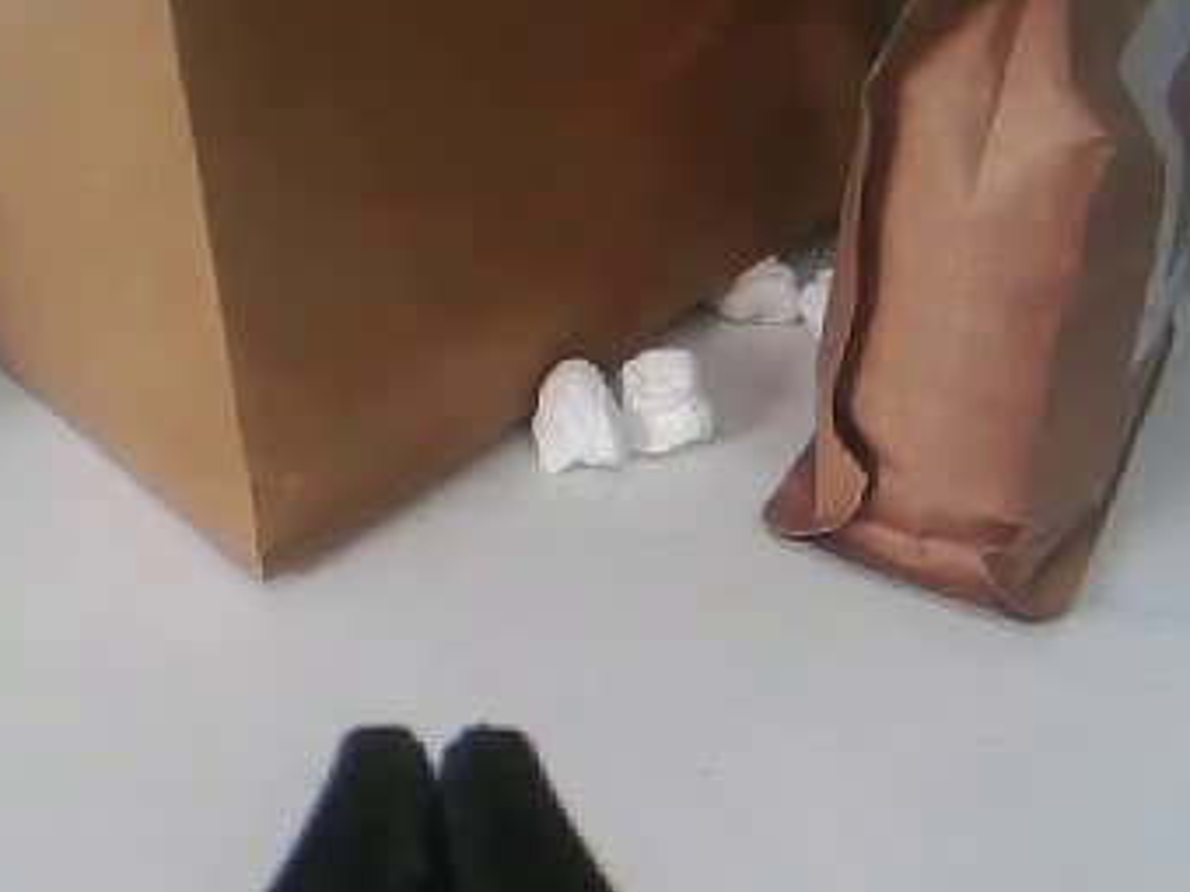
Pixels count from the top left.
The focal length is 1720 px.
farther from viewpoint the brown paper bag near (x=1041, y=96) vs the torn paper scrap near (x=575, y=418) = The torn paper scrap.
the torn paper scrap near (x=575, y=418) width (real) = 2.0 cm.
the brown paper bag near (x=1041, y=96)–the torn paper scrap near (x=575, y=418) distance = 12.9 cm.
